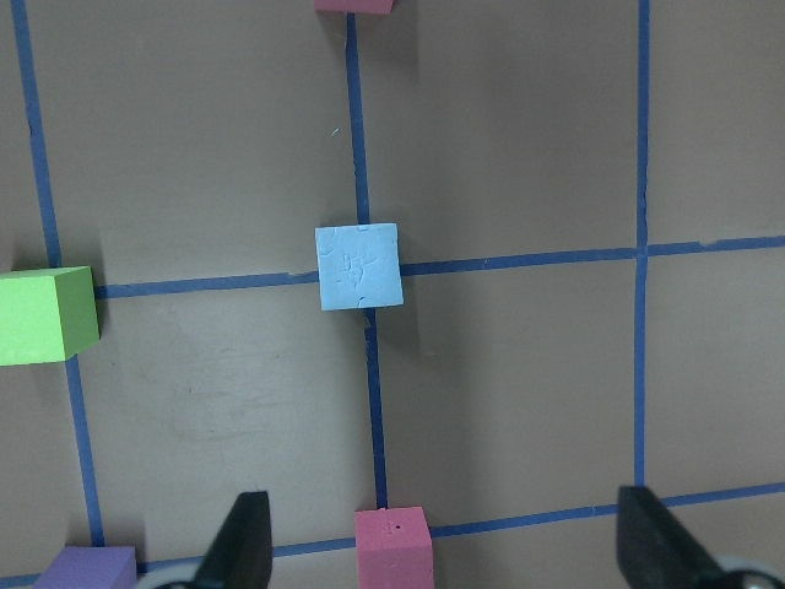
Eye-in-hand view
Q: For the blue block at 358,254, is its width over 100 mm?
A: No
